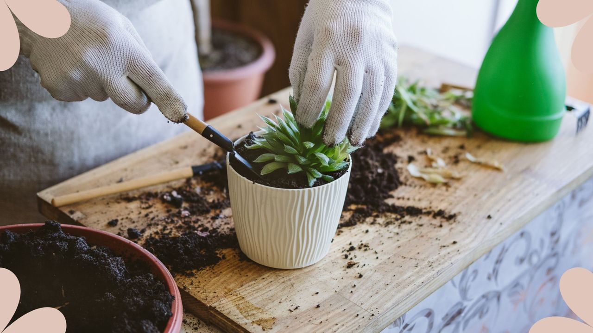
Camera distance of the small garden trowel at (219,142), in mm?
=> The small garden trowel at (219,142) sits about 777 millimetres away.
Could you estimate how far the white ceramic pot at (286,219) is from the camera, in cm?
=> The camera is 77 centimetres from the white ceramic pot at (286,219).
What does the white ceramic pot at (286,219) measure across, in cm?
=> Around 13 centimetres, I'd say.
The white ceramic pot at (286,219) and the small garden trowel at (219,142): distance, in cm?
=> ~9 centimetres
